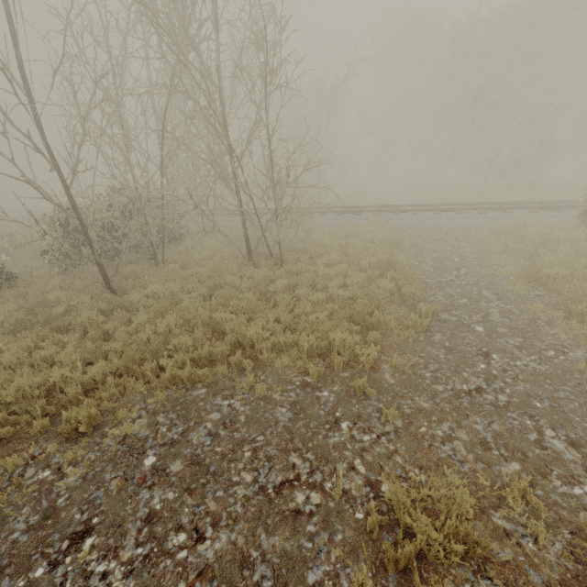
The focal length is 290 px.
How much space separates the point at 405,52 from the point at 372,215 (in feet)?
92.7

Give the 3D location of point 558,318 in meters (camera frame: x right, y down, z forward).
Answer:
(6.21, 0.59, 6.89)

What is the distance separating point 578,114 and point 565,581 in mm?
29902

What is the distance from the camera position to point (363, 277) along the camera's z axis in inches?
340

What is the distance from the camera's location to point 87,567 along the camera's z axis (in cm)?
325

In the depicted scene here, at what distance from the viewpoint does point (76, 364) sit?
6426 mm

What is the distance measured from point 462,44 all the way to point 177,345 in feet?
89.7

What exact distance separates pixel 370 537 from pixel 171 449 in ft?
9.87

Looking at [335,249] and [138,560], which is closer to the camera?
[138,560]

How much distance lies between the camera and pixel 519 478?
12.2 ft

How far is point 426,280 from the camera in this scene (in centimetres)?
947

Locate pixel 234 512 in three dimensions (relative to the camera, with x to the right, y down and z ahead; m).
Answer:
(-0.73, 2.71, 3.64)

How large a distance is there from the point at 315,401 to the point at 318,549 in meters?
2.16

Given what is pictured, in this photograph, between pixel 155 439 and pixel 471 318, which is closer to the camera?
pixel 155 439

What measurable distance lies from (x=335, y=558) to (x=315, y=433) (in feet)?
5.18

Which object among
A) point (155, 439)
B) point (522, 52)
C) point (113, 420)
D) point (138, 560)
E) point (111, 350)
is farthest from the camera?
point (522, 52)

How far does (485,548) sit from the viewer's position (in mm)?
2955

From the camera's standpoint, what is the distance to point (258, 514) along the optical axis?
11.8ft

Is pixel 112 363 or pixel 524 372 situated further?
pixel 112 363

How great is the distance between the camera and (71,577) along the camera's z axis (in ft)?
10.4

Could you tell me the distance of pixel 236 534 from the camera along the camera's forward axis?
3420 millimetres

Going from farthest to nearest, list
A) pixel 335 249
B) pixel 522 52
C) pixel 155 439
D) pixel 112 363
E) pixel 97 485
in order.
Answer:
pixel 522 52
pixel 335 249
pixel 112 363
pixel 155 439
pixel 97 485

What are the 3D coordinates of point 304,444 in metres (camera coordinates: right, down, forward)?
(0.16, 2.27, 4.42)
